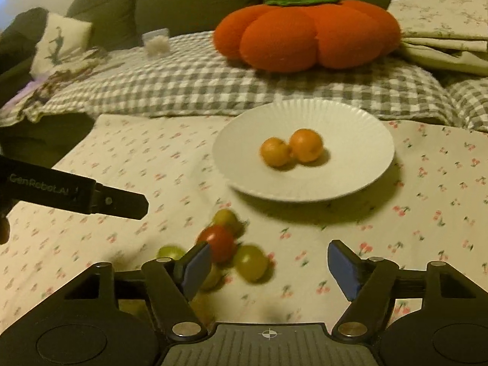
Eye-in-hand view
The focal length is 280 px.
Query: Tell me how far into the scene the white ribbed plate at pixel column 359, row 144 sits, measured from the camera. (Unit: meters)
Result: Maybe 0.340 meters.
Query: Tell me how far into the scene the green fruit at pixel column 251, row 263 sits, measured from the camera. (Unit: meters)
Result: Maybe 0.229 meters.
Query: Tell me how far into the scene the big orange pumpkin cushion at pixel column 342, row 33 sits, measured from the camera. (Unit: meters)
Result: Maybe 0.387 meters.
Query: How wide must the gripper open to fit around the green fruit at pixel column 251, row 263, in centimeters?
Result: 3.0 centimeters wide.
